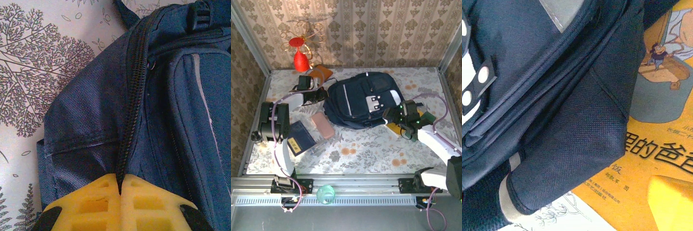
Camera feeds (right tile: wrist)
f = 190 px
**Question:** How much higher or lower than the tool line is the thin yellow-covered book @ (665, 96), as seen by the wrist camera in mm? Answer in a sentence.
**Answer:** Seen from the wrist camera, the thin yellow-covered book @ (665, 96) sits off the gripper axis vertically, at 25 millimetres up.

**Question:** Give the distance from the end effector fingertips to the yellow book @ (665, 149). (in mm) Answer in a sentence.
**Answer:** From the fingertips, the distance to the yellow book @ (665, 149) comes to 93 millimetres.

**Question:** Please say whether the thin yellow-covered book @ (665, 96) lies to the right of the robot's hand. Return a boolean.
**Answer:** True

